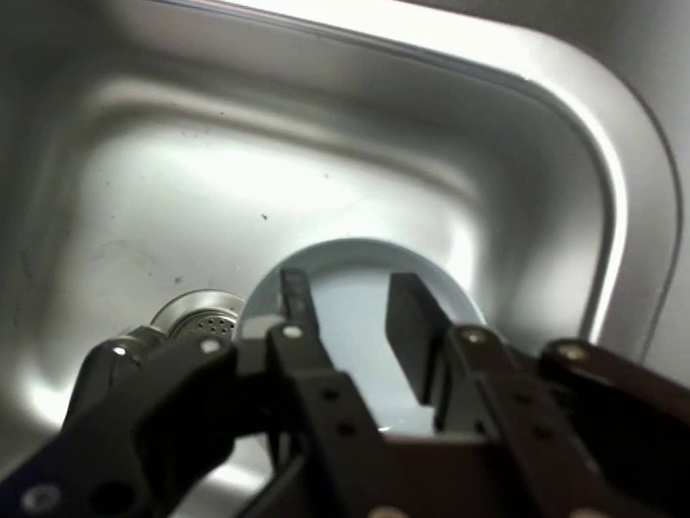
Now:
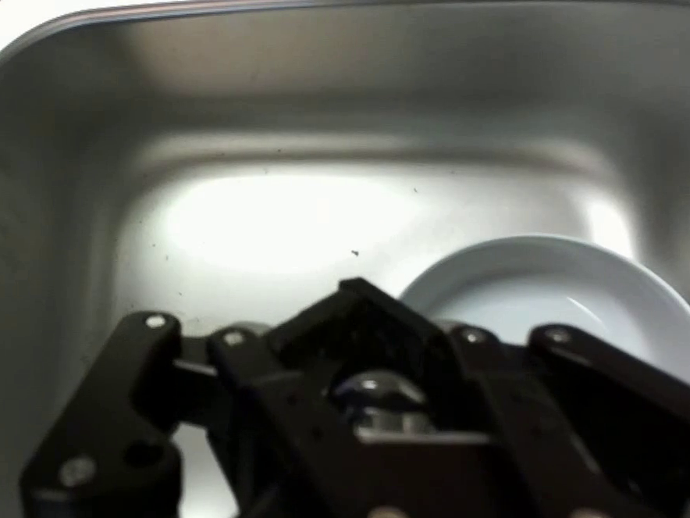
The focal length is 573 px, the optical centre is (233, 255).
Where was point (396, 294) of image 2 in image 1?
[288, 259]
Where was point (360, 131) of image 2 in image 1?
[292, 115]
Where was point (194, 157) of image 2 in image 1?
[150, 102]
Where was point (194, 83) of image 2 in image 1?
[153, 42]
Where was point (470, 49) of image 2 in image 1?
[377, 78]
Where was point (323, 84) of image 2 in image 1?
[263, 70]
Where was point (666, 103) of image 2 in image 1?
[522, 161]
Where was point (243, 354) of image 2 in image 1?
on the gripper
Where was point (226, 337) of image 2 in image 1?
on the gripper
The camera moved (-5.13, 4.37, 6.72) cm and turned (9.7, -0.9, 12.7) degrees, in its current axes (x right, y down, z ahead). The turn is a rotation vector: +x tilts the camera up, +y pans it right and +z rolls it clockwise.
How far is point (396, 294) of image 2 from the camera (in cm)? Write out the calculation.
In image 1: (288, 259)
Lens distortion: small
Corrected for the turn = (288, 259) rotated by (-9.7, 0.9, -12.7) degrees = (308, 343)
Disparity in x = 308 − 396 = -88 px
Pixels from centre = 308 − 233 = 75 px
Depth = (focal length × move right − pixels from centre × move ahead) / disparity = (573 × (-5.13) − 75 × 6.72) / (-88) = (-2939.49 − 504) / (-88) = -3443.49 / (-88) = 39.1 cm
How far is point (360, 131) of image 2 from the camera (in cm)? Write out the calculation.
In image 1: (292, 115)
Lens distortion: small
Corrected for the turn = (292, 115) rotated by (-9.7, 0.9, -12.7) degrees = (278, 204)
Disparity in x = 278 − 360 = -82 px
Pixels from centre = 278 − 233 = 45 px
Depth = (focal length × move right − pixels from centre × move ahead) / disparity = (573 × (-5.13) − 45 × 6.72) / (-82) = (-2939.49 − 302.4) / (-82) = -3241.89 / (-82) = 39.5 cm
